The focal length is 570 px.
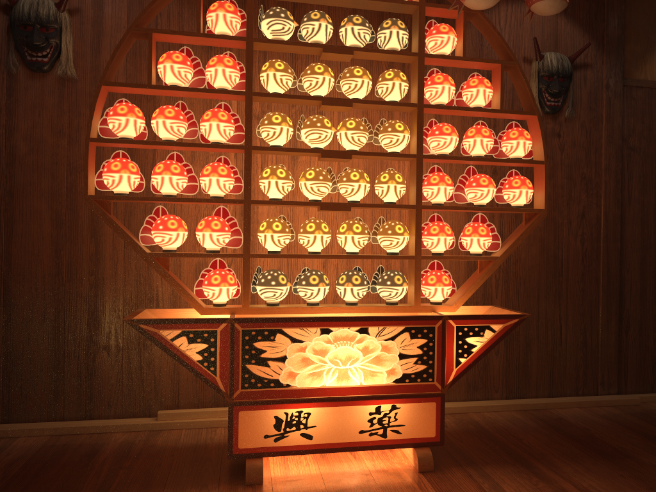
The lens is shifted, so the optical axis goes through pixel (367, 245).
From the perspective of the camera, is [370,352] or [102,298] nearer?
[370,352]

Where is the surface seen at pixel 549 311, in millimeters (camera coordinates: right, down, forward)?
(1060, 382, 3292)

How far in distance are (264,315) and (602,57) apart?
2.48 metres

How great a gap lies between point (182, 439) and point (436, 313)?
51.3 inches

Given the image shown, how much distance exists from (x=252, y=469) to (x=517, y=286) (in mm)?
1811

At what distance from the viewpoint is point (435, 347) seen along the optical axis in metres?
2.35

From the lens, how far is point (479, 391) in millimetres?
3201

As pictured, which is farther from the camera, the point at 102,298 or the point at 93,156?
the point at 102,298

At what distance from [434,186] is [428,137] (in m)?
0.23

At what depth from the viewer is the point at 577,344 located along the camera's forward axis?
10.9 feet

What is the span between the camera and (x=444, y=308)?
2.49 m

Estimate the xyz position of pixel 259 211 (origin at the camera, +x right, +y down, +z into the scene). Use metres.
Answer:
(-0.56, -0.18, 2.93)

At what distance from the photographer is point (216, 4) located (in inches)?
89.5

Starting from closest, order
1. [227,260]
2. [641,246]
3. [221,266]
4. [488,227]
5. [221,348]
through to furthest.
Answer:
[221,348], [221,266], [488,227], [227,260], [641,246]

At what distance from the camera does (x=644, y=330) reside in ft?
11.2

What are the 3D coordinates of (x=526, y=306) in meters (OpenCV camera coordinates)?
(0.91, 0.35, 3.26)

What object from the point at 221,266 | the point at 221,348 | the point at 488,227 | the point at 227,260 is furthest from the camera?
the point at 227,260

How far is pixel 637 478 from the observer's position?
2247mm

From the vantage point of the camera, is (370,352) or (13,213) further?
(13,213)

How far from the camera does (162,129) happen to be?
7.34ft

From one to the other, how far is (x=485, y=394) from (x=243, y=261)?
5.49ft

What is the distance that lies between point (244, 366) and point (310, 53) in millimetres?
1339

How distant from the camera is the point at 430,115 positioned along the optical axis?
3.13 metres
